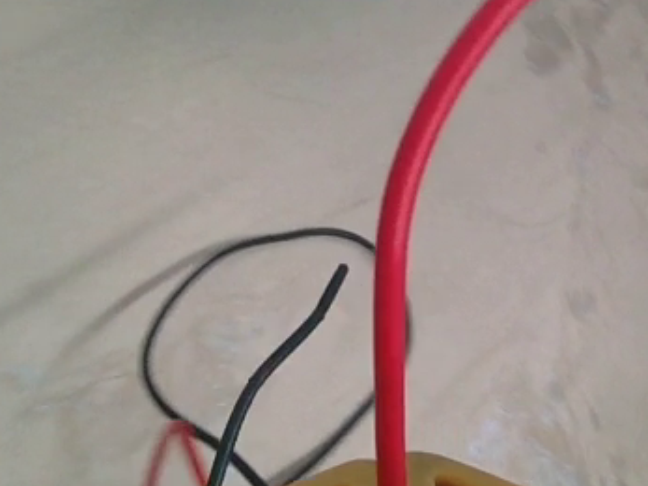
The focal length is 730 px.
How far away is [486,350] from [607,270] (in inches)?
4.42

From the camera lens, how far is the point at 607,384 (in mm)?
369

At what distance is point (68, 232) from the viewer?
267 millimetres

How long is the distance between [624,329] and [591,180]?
0.093 metres

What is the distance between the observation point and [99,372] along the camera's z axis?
254 mm

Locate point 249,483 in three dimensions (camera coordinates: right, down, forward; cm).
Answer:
(-2.6, 8.5, 26.4)

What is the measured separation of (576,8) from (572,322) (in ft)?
0.796

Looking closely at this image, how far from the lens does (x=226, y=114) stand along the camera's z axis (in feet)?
1.045

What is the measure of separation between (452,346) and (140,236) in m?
0.146

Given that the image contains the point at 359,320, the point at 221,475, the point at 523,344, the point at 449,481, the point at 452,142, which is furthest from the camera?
the point at 452,142

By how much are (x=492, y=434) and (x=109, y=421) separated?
16.5 cm

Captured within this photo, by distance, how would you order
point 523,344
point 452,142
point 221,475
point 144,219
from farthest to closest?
point 452,142 > point 523,344 > point 144,219 > point 221,475

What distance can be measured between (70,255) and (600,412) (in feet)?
0.853

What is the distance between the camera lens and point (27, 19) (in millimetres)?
291

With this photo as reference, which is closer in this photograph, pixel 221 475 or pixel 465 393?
pixel 221 475

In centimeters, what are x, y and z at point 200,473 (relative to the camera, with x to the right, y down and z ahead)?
(-4.2, 8.0, 25.8)

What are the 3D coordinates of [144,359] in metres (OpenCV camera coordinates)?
(-0.063, 0.041, 0.263)

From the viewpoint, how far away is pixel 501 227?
37.5cm

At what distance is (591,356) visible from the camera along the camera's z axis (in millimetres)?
371

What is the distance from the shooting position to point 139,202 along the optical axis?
284 millimetres

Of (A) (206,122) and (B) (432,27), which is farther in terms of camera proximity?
(B) (432,27)

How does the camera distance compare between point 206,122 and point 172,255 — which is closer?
point 172,255

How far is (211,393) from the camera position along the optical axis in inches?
10.63
